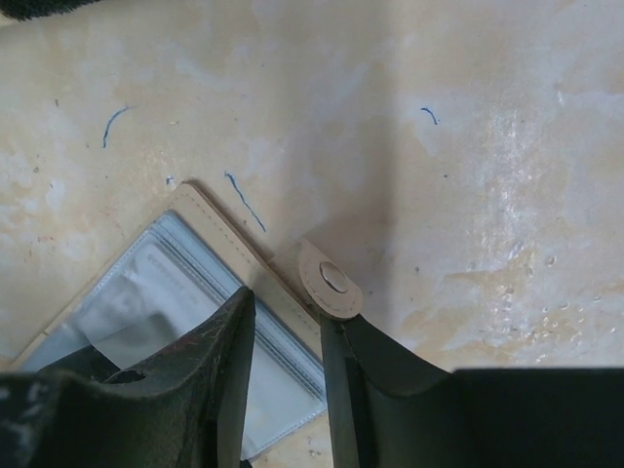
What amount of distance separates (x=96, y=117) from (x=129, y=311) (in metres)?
0.075

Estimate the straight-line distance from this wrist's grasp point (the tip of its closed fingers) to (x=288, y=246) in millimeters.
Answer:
17

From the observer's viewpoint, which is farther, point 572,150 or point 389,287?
point 389,287

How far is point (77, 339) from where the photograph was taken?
177mm

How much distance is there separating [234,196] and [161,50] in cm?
5.3

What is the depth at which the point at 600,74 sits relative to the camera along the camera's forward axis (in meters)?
0.116

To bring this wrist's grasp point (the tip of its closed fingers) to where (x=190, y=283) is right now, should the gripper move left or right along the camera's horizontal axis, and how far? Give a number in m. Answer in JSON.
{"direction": "left", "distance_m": 0.037}

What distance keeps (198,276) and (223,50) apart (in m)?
0.079

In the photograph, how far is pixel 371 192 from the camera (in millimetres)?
138

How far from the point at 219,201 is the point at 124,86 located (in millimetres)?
51

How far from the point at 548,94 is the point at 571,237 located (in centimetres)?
4.4

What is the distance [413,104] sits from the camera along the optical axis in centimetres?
12.7

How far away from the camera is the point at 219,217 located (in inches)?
5.89

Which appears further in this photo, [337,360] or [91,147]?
[91,147]

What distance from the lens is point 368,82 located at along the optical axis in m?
0.128

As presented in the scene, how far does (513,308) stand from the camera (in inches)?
5.56

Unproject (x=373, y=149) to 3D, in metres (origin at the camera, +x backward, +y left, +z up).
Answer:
(-0.134, -0.019, 0.027)

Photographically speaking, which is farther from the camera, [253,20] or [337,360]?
[253,20]

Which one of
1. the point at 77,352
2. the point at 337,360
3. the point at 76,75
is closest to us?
the point at 337,360

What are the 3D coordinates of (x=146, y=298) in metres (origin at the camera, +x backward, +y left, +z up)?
(-0.163, 0.065, -0.025)

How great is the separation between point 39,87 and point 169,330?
0.102 m

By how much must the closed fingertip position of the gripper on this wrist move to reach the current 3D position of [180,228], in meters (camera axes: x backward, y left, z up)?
(-0.003, 0.039, 0.023)

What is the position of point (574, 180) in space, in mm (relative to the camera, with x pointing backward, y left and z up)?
(-126, -77, 16)

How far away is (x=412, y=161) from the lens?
0.435 ft

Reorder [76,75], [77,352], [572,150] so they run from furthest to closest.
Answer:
[77,352] → [76,75] → [572,150]

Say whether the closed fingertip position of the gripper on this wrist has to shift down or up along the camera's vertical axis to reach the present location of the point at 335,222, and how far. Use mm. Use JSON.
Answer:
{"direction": "up", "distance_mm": 25}

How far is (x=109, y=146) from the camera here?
5.93 inches
